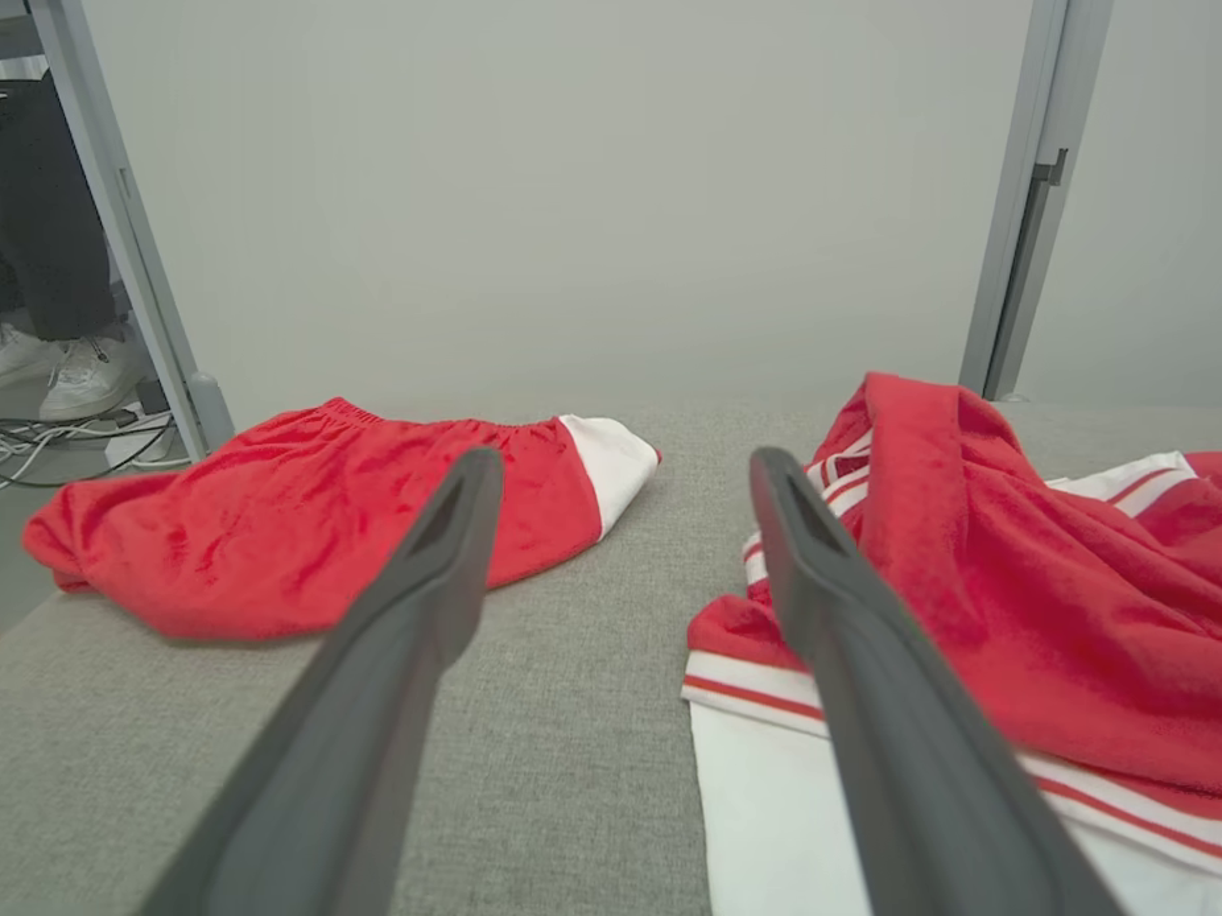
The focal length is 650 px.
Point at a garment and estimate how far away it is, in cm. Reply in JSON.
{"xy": [231, 548], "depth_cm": 28.6}
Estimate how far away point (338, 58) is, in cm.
65.3
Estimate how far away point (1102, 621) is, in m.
0.206
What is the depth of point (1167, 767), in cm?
18.8
